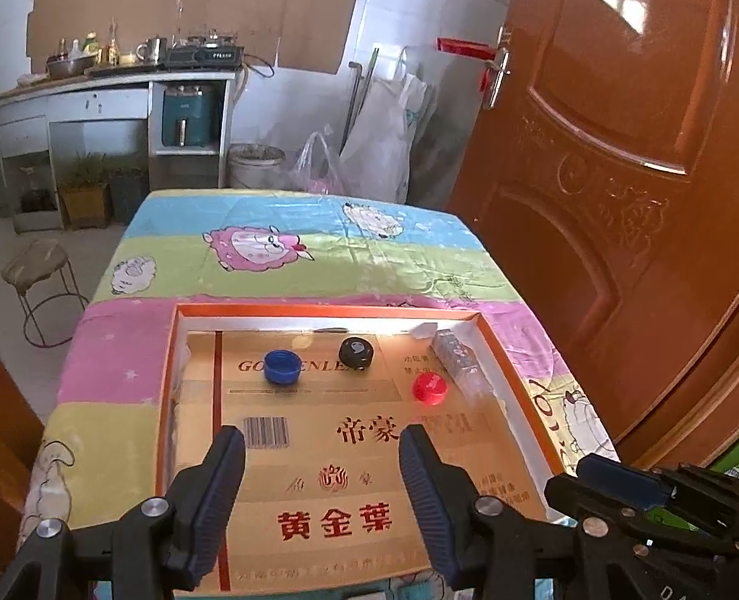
Input: Looking at this photo, what's the depth of the red cap at (430, 387)?
Output: Roughly 309 mm.
Input: Looking at this photo, what's the depth of the black cap at (356, 351)?
Output: Roughly 324 mm.
Input: Looking at this photo, what's the depth of the blue cap at (282, 366)?
Output: Roughly 287 mm.
